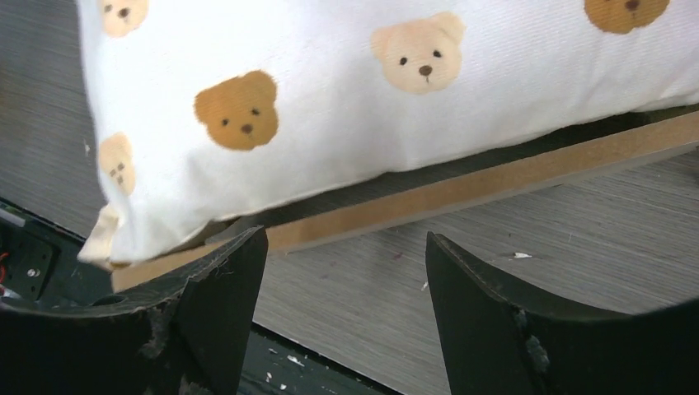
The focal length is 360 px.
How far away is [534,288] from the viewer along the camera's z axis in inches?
3.46

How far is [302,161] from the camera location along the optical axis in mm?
185

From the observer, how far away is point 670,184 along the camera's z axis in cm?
27.5

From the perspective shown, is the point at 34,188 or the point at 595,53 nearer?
the point at 595,53

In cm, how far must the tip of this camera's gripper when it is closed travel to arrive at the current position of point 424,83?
8.1

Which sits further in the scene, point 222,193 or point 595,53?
point 222,193

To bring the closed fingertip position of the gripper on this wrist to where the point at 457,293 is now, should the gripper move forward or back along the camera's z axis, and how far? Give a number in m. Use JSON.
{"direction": "back", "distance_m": 0.044}

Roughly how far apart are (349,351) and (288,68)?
0.858 feet

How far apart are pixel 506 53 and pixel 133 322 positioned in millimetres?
164

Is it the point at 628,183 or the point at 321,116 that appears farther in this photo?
the point at 628,183

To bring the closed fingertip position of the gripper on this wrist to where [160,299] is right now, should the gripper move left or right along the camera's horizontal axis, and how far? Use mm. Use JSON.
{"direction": "left", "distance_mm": 37}

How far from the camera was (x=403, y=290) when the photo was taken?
0.321 metres

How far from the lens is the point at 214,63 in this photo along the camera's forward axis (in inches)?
6.87

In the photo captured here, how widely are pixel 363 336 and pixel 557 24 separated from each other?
0.916ft

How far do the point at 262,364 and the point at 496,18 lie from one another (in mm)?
345

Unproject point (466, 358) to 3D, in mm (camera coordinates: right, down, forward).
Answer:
(32, 45, 99)

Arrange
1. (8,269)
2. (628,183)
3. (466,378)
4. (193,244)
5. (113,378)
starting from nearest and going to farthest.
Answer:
(113,378) < (466,378) < (193,244) < (628,183) < (8,269)

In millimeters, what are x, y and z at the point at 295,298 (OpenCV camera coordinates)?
(-55, 97, 346)

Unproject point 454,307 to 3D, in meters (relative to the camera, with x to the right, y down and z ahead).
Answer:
(0.032, 0.033, 0.109)

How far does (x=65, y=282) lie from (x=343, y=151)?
42.2 cm

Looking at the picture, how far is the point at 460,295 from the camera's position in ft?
0.338

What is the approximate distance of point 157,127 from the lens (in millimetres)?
188

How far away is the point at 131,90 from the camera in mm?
188

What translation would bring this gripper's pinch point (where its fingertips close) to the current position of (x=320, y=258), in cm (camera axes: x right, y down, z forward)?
(-2.7, 4.1, 19.3)

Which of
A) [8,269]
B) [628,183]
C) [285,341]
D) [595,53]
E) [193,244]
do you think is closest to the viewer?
[595,53]

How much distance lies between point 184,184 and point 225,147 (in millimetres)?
32

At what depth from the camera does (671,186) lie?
0.275 meters
